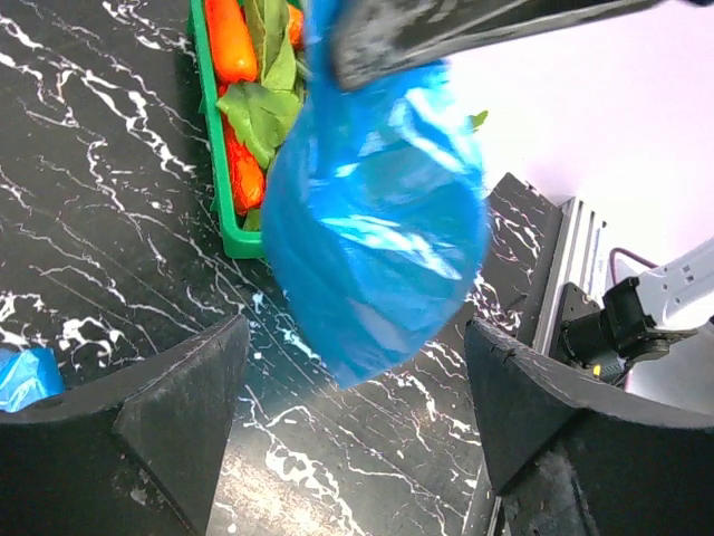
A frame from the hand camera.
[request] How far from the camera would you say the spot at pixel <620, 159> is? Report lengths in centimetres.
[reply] 71.3 cm
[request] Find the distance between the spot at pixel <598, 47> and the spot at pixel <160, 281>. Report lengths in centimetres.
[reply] 66.0 cm
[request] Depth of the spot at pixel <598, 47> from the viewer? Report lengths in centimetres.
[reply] 61.8 cm
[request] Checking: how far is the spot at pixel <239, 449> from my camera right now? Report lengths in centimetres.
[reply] 35.5 cm
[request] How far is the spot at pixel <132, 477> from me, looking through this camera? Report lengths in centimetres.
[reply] 7.7 cm
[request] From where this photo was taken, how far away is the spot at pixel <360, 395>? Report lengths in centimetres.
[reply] 42.5 cm
